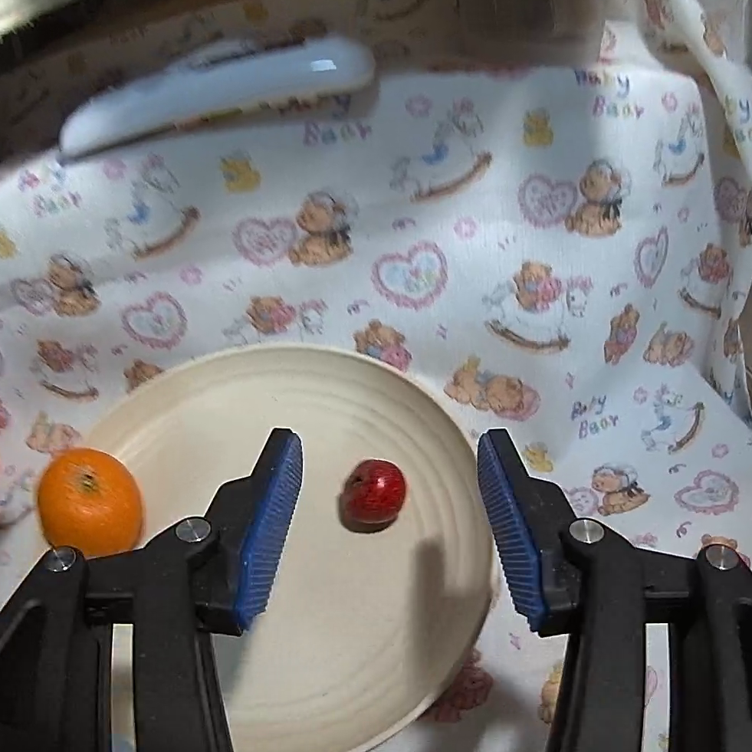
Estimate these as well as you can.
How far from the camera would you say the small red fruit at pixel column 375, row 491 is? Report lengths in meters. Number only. 0.165
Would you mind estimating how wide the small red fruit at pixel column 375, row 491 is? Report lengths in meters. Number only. 0.023
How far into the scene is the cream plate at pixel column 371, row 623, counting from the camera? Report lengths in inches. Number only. 5.7
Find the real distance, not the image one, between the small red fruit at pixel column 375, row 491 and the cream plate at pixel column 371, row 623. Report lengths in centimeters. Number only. 5.1
